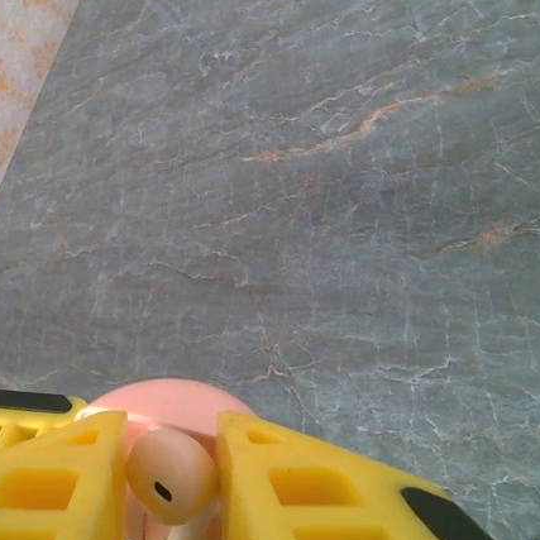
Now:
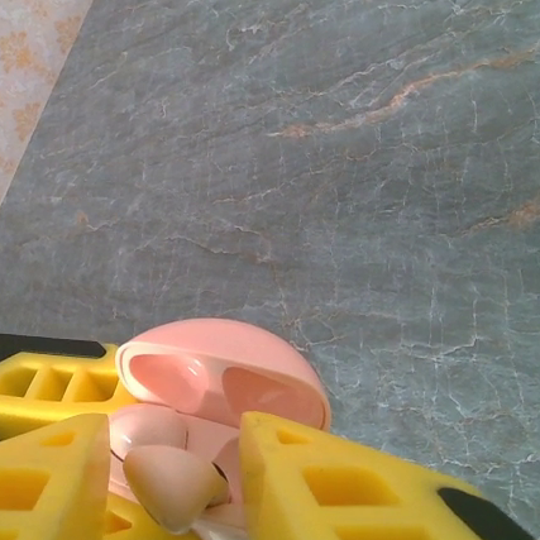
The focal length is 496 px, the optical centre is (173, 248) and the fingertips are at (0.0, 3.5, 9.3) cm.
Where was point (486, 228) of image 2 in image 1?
[455, 250]
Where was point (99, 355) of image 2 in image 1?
[64, 410]
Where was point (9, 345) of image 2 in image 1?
out of view
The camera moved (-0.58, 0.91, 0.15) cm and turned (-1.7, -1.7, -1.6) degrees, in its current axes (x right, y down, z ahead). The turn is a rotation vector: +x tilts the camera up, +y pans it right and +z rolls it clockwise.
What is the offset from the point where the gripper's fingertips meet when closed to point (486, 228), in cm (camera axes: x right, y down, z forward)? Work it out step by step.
Match in image 1: (455, 250)
Lens distortion: small, but the shift is too small to rely on once the turn is undone
Depth by eye: about 27.5 cm
Right of the camera: about 17.6 cm
Down from the camera: about -1.2 cm
From the fingertips = (right, down, depth) - fingertips = (17.6, -1.2, 27.5) - (0.0, 3.5, 9.3) = (17.6, -4.7, 18.2) cm
Would the fingertips close on that exact spot? no
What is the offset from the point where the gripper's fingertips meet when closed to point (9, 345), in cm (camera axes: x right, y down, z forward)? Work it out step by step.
Match in image 1: out of view, so can't triangulate
Depth by eye: about 14.4 cm
Right of the camera = (x - centre x) * depth / focal length = (9 - 173) * 14.4 / 496 = -4.8 cm
Down from the camera = (y - centre y) * depth / focal length = (345 - 248) * 14.4 / 496 = 2.8 cm
From the fingertips = (right, down, depth) - fingertips = (-4.8, 2.8, 14.4) - (0.0, 3.5, 9.3) = (-4.8, -0.7, 5.1) cm
Would the fingertips close on that exact spot? no
